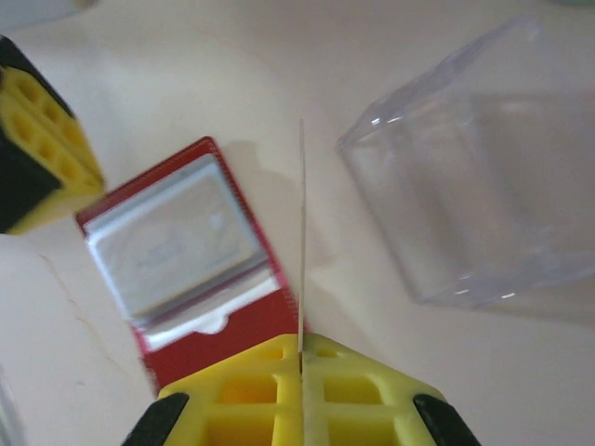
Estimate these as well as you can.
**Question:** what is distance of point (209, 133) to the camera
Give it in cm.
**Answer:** Approx. 22.3 cm.

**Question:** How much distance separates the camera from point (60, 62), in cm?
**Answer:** Approx. 23.7 cm.

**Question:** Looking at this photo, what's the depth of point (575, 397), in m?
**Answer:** Approx. 0.196 m.

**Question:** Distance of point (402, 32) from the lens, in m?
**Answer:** Approx. 0.207 m.

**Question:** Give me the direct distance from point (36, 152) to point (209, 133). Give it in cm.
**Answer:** Approx. 10.1 cm.

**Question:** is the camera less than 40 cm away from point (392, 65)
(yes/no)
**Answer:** Yes.

